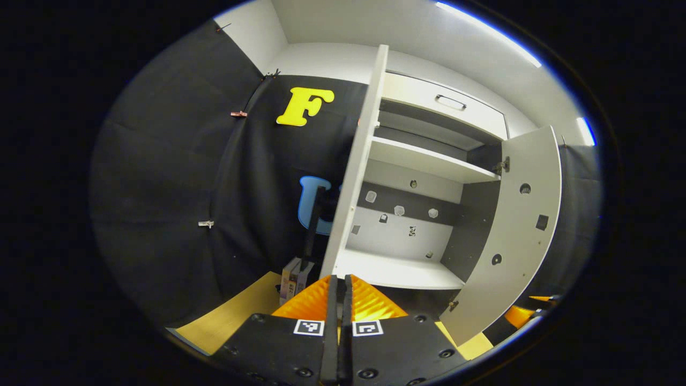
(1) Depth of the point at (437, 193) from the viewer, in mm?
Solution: About 683 millimeters
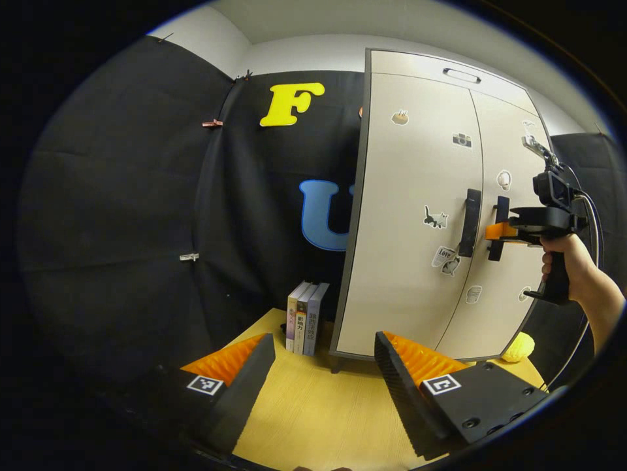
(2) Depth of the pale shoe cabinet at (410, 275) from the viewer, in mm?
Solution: About 394 millimeters
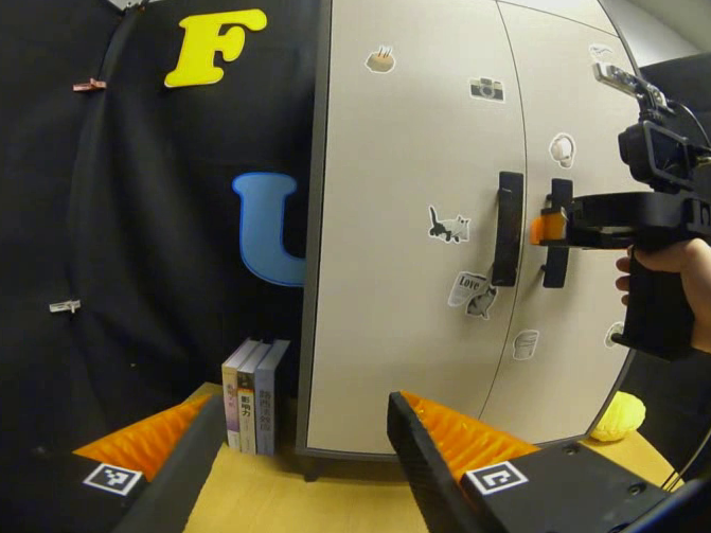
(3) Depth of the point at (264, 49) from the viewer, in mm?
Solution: About 710 millimeters
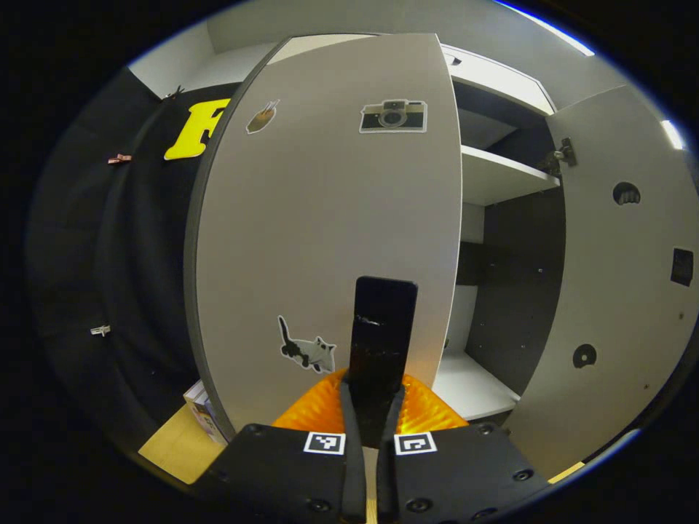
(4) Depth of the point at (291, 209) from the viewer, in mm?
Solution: About 196 millimeters
